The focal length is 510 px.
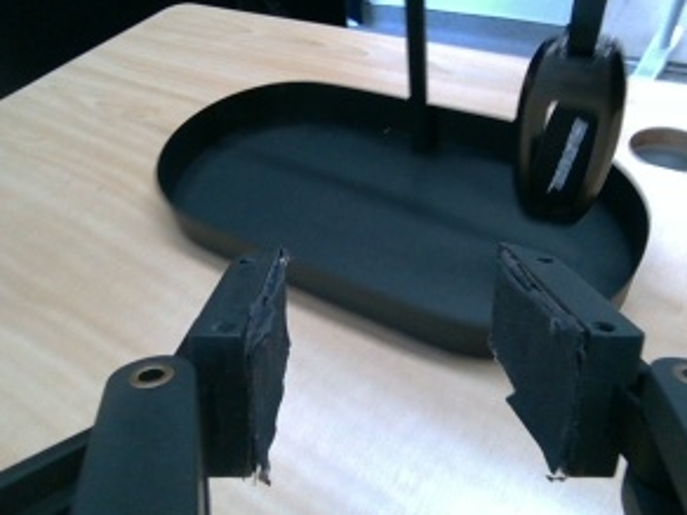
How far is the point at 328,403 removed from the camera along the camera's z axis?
236 millimetres

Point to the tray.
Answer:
(205, 210)

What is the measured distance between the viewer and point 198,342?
7.1 centimetres

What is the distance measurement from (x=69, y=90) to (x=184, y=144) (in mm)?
209

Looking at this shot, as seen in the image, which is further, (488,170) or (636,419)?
(488,170)

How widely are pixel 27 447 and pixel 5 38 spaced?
0.707m

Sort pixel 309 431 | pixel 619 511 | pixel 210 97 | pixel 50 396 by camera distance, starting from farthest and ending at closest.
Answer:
1. pixel 210 97
2. pixel 50 396
3. pixel 309 431
4. pixel 619 511

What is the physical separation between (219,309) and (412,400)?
17.0cm

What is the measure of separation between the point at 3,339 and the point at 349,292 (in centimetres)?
19.9

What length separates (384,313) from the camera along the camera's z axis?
0.823 feet

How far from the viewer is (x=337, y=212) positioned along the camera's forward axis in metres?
0.321

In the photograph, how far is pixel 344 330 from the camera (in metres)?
0.262

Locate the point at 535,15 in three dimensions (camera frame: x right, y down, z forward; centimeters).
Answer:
(69.1, -87.3, 182.3)

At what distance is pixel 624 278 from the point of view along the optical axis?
260 millimetres

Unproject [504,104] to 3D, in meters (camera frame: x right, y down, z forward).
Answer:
(0.122, -0.116, 0.384)

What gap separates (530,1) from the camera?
71.03 inches

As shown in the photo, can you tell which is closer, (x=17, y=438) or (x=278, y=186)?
(x=17, y=438)

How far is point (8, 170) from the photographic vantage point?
0.405 metres
